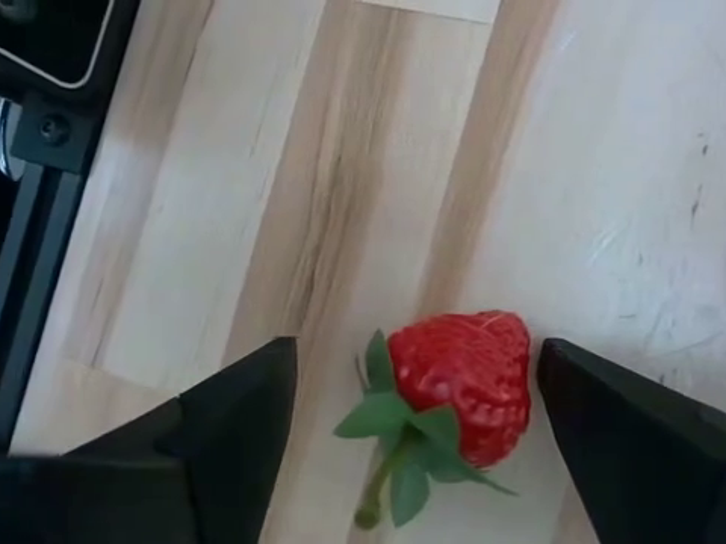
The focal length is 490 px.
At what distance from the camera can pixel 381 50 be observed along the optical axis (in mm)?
120

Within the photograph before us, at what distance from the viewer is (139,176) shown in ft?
0.43

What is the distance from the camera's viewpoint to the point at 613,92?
0.354ft

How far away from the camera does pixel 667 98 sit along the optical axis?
0.10 meters

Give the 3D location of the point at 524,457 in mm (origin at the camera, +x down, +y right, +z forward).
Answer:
(41, 35, 107)

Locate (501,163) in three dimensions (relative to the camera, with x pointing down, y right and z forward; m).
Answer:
(-0.025, 0.032, 0.112)

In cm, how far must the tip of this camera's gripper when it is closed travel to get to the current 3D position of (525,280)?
2.9

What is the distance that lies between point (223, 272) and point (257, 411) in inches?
2.08

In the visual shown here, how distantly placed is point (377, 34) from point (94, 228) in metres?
0.09

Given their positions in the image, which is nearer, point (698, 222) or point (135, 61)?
point (698, 222)

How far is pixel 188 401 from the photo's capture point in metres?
0.07

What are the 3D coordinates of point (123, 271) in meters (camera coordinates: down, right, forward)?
(0.000, -0.063, 0.131)

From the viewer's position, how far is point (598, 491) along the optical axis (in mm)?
83

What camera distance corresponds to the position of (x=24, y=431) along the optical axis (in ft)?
0.44

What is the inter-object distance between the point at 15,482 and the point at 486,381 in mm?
75

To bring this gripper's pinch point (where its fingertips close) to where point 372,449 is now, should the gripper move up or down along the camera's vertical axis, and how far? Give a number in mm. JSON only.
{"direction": "down", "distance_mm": 22}

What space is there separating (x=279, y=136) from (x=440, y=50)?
0.04 metres

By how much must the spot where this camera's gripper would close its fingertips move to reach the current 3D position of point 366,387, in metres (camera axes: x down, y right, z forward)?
(0.008, -0.012, 0.006)

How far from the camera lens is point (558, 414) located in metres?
0.10

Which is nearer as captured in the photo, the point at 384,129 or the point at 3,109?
the point at 384,129

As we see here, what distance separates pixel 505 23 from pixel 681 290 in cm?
7.2

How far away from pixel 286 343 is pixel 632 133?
0.287 ft

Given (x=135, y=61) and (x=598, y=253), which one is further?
(x=135, y=61)

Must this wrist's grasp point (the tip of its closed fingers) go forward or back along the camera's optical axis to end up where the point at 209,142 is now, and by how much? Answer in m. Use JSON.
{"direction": "forward", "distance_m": 0.020}

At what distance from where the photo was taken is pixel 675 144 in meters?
0.10
